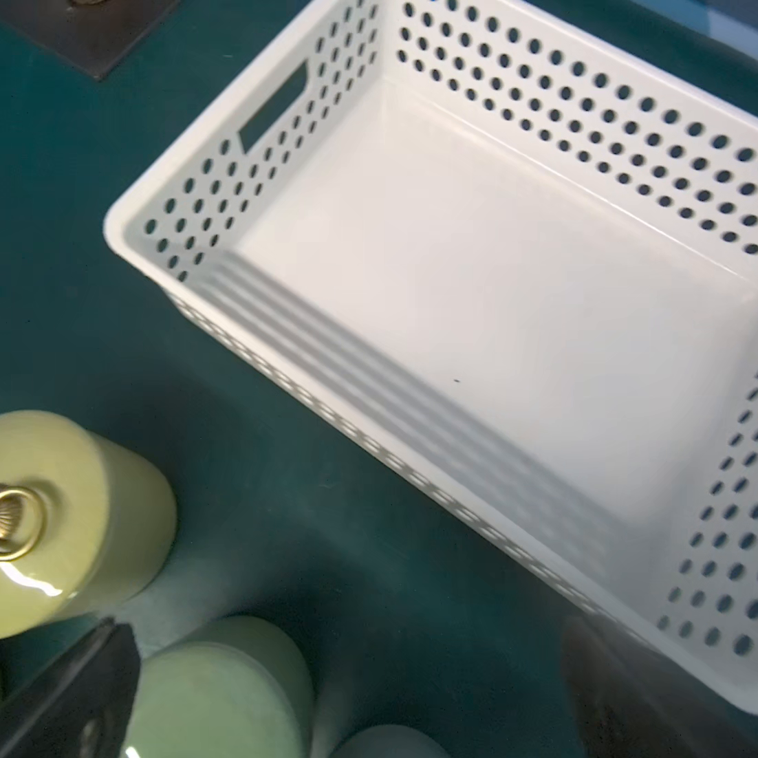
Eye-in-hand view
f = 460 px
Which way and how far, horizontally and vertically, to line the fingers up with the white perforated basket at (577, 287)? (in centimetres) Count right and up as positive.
15.8, 0.9

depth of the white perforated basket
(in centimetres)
31.3

